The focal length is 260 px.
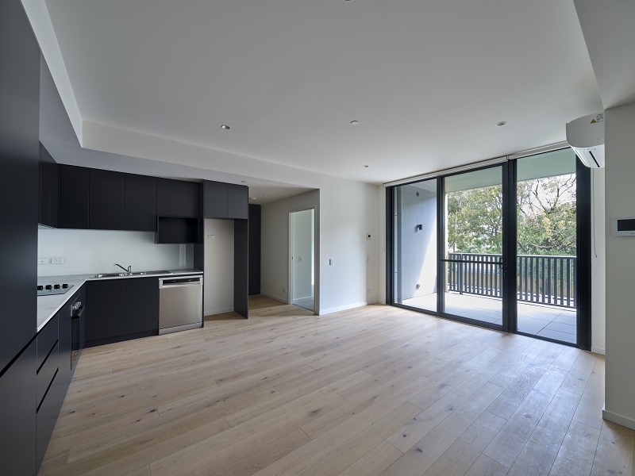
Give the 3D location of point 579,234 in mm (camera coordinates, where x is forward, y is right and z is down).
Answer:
(3322, 3290, -45)

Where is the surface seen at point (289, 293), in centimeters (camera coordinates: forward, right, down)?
(576, -61, 120)

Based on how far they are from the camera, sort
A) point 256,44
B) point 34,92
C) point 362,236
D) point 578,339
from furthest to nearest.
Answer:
point 362,236 → point 578,339 → point 256,44 → point 34,92

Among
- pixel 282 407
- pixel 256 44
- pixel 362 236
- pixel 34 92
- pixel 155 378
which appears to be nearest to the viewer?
pixel 34 92

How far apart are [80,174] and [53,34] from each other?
2.35 meters

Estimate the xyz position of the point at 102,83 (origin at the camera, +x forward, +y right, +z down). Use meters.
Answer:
(2.18, -1.77, -1.27)

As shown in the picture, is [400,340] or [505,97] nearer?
[505,97]

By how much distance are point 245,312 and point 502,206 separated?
4.51 m

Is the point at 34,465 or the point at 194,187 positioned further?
the point at 194,187

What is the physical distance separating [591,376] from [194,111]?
4776 millimetres

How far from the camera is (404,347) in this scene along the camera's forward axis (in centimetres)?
339

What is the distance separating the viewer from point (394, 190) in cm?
562

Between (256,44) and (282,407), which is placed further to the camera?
(282,407)

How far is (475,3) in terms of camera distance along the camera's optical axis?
1438 millimetres

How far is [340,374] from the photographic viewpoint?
8.86 ft

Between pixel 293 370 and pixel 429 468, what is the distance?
1.51 meters

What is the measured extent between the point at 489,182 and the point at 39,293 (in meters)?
5.75

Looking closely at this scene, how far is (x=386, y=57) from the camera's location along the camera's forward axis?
186 cm

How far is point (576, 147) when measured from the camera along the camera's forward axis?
2.45 m

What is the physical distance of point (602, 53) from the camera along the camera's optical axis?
1.46 m

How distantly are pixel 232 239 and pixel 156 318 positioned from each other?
6.27 feet

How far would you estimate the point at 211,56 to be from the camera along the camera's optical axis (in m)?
1.88

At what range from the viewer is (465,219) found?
4465 mm
